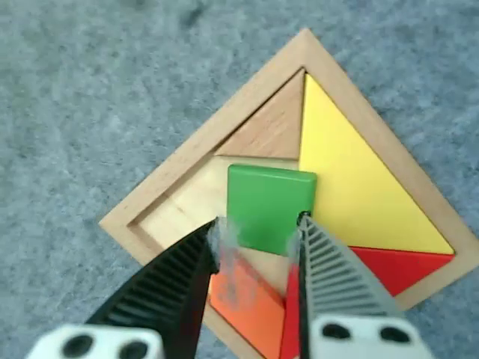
how far apart the yellow triangle located at (360, 188) and the green square located at (266, 206)
Answer: Estimated: 0.038 metres.
Set the gripper width for the green square located at (266, 206): how wide is it?
Answer: 0.030 metres or so.
